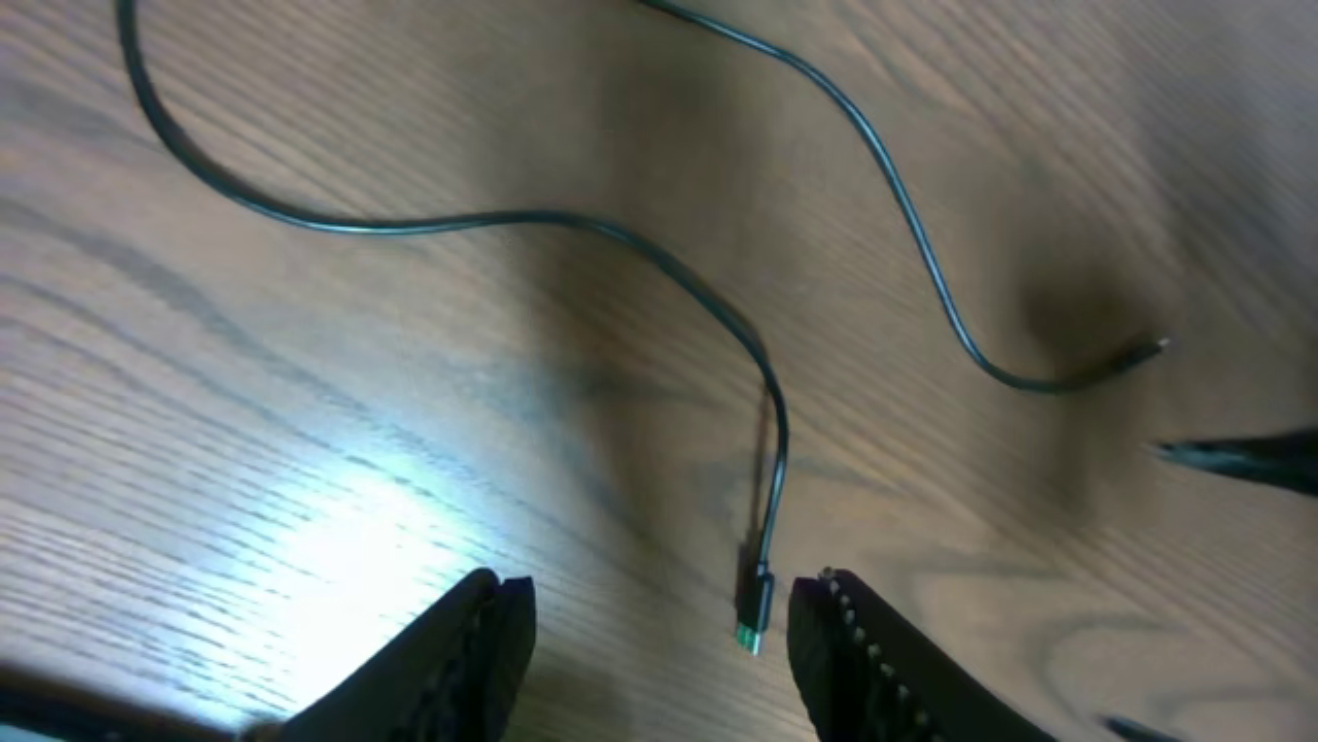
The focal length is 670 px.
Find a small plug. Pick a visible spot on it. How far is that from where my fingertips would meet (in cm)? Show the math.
Where the fingertips would meet: at (656, 608), depth ≈ 9.5 cm
Small plug: at (756, 586), depth ≈ 31.2 cm
Ahead = object depth - fingertip depth = 31.2 - 9.5 = 21.7 cm
Right of the fingertips ≈ 4.4 cm
Down from the fingertips ≈ 6.6 cm
Straight-line distance = √(ahead² + right² + down²) = √(21.7² + 4.4² + 6.6²) = 23.1 cm
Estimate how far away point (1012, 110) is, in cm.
35.0
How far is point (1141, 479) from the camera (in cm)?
37.4
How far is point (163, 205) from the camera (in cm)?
25.0
